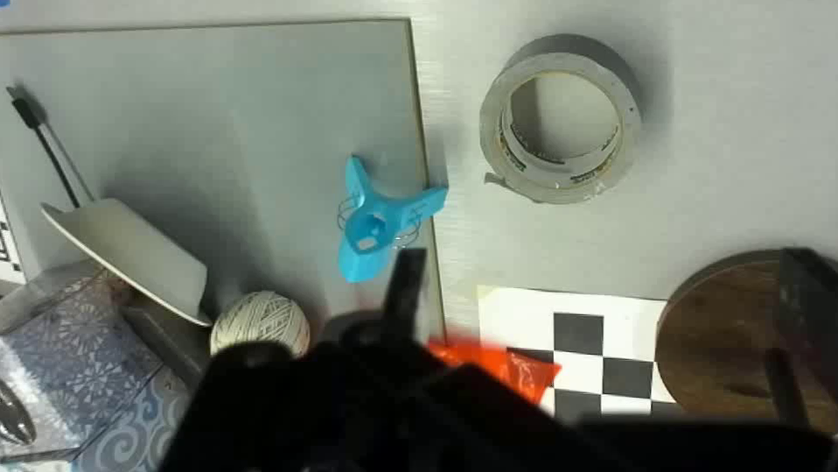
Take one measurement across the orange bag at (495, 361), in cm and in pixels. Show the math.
True span ≈ 9.1 cm
Edge pixels: (451, 341), (548, 385)
Apparent span = √((548 − 451)² + (385 − 341)²) = 107 px
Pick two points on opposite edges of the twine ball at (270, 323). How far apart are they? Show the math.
True span ≈ 7.7 cm
Edge pixels: (214, 322), (308, 325)
Apparent span = √((308 − 214)² + (325 − 322)²) = 94 px
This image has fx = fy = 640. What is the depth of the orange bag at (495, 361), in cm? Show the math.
Distance = focal length × true span / apparent span = 640 × 9.1 / 107 = 54.4 cm
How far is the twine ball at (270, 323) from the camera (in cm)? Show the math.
Distance = focal length × true span / apparent span = 640 × 7.7 / 94 = 52.4 cm
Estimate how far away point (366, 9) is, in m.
0.45
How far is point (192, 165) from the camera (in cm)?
54.5
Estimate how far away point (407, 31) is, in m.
0.45
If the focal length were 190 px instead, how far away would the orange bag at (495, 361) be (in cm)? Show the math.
Distance = focal length × true span / apparent span = 190 × 9.1 / 107 = 16.2 cm
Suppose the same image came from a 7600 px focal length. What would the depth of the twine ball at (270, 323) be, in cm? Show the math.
Distance = focal length × true span / apparent span = 7600 × 7.7 / 94 = 622.6 cm
